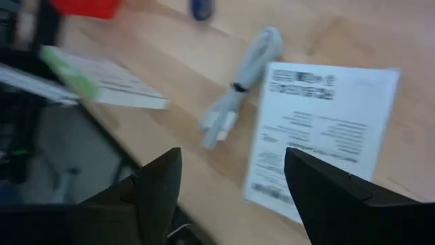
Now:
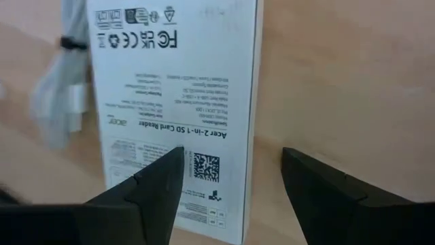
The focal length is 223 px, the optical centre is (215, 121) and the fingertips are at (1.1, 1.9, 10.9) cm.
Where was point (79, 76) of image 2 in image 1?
[236, 107]
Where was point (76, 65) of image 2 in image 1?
[237, 100]
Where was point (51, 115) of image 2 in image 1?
[212, 127]
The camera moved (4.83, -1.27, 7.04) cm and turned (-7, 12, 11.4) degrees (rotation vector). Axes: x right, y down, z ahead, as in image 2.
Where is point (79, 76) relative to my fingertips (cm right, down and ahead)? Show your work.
Same point in image 1: (236, 107)
Lens distortion: small
With the camera's turn undone = (236, 107) rotated by (7, -12, -11.4) degrees = (183, 80)
Parallax in x = 183 - 79 = 104 px
Pixels from centre = 183 - 215 = -32 px
Depth = (focal length · move right - pixels from centre · move ahead) / parallax = (223 · 4.83 - (-32) · 7.04) / 104 = (1077.09 - (-225.28)) / 104 = 1302.37 / 104 = 12.5 cm
Right of the camera = (x - centre x) · depth / focal length = (79 - 215) · 12.5 / 223 = -7.6 cm
Down from the camera = (y - centre y) · depth / focal length = (76 - 121) · 12.5 / 223 = -2.5 cm
Offset = (right, down, depth) - fingertips = (-7.6, -2.5, 12.5) - (1.1, 1.9, 10.9) = (-8.7, -4.4, 1.6) cm
Would the fingertips close on that exact spot? no
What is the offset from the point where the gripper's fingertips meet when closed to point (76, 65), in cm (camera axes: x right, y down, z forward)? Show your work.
Same point in image 1: (237, 100)
Lens distortion: small
With the camera's turn undone = (237, 100) rotated by (7, -12, -11.4) degrees = (183, 73)
Parallax in x = 183 - 76 = 107 px
Pixels from centre = 183 - 215 = -32 px
Depth = (focal length · move right - pixels from centre · move ahead) / parallax = (223 · 4.83 - (-32) · 7.04) / 107 = (1077.09 - (-225.28)) / 107 = 1302.37 / 107 = 12.2 cm
Right of the camera ≈ -7.8 cm
Down from the camera ≈ -3.1 cm
Offset = (right, down, depth) - fingertips = (-7.8, -3.1, 12.2) - (1.1, 1.9, 10.9) = (-8.9, -5.0, 1.3) cm
Would the fingertips close on that exact spot? no
